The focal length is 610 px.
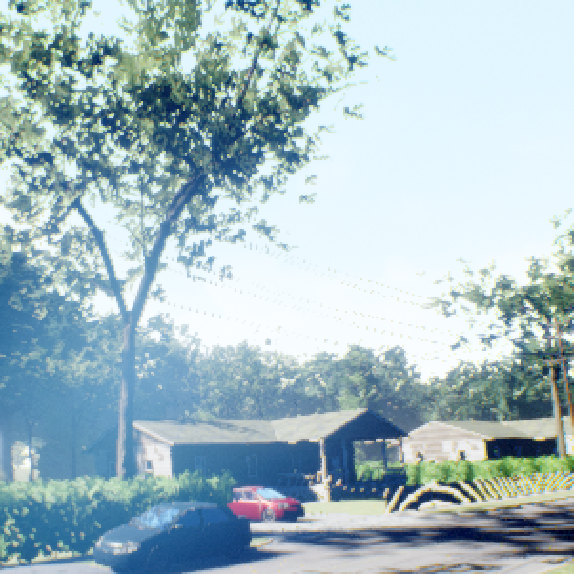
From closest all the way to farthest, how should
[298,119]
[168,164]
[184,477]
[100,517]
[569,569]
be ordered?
[569,569] → [100,517] → [184,477] → [168,164] → [298,119]

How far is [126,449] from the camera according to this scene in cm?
2261

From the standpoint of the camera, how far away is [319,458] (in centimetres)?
5109

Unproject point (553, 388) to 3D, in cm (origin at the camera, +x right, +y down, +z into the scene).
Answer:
(2179, 867, 5377)

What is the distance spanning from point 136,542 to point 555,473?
127ft

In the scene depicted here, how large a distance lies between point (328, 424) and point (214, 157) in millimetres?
28044

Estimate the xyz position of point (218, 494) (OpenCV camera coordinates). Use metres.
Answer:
(-2.78, 8.20, 23.22)

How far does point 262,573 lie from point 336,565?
6.87 feet

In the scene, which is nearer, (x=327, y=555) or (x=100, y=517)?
(x=327, y=555)

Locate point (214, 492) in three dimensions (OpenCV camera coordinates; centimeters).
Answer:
(-291, 806, 2303)

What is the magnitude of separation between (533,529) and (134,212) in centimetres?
2193

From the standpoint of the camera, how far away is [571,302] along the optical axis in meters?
48.5

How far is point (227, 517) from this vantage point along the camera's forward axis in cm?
1767

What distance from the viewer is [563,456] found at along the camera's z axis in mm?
49611

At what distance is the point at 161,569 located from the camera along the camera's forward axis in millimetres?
15262

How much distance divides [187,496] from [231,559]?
5413 millimetres

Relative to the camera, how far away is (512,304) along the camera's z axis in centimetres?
5921

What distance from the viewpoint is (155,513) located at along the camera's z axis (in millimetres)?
16692

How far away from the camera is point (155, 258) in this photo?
2474cm

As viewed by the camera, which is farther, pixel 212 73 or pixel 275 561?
pixel 212 73

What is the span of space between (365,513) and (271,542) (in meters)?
12.0

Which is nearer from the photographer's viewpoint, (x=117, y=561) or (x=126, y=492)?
(x=117, y=561)

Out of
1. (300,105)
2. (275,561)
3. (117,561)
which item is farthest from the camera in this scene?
(300,105)
